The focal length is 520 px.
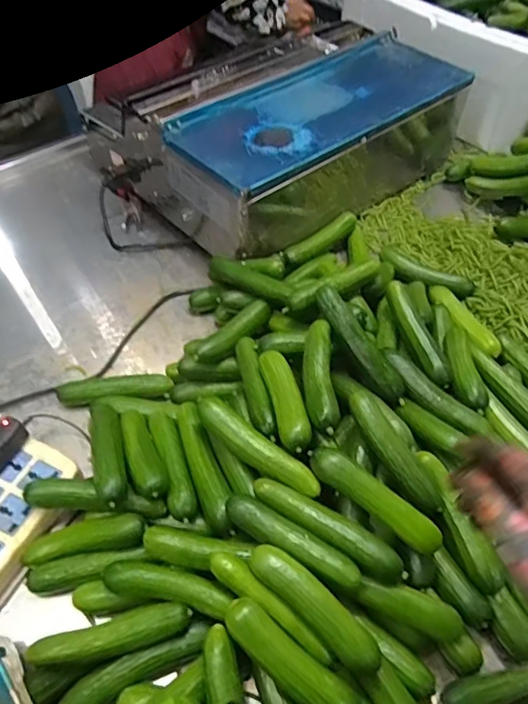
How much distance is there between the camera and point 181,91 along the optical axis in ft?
2.477

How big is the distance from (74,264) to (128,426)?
1.106 feet

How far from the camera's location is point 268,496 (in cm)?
47.5

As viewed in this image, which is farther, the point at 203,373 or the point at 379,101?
the point at 379,101

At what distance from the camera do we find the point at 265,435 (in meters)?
0.523

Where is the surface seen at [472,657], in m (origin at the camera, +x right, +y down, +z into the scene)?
(0.181, 0.265, 0.451)

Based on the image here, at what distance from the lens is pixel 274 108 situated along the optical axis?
73.0cm

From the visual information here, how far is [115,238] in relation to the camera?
0.814m

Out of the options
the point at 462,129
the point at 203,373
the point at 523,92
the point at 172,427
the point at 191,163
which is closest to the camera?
the point at 172,427

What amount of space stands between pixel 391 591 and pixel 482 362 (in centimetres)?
29.0

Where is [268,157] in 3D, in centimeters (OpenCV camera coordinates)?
(0.5, -24.8, 66.3)

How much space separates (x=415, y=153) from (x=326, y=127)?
298 millimetres

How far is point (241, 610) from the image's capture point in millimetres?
415

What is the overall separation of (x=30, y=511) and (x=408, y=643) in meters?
0.375

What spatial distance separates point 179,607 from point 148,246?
0.537 metres

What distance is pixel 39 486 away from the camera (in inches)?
19.89

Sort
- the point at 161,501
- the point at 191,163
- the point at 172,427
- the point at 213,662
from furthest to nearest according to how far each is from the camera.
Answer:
the point at 191,163
the point at 172,427
the point at 161,501
the point at 213,662

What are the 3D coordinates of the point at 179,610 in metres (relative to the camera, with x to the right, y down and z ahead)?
(-0.071, 0.218, 0.438)

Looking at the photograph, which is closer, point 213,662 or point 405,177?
point 213,662

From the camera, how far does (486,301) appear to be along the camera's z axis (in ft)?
2.335

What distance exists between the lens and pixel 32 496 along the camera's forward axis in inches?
19.63

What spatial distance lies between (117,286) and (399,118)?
0.476 m

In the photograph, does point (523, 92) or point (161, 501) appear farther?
point (523, 92)
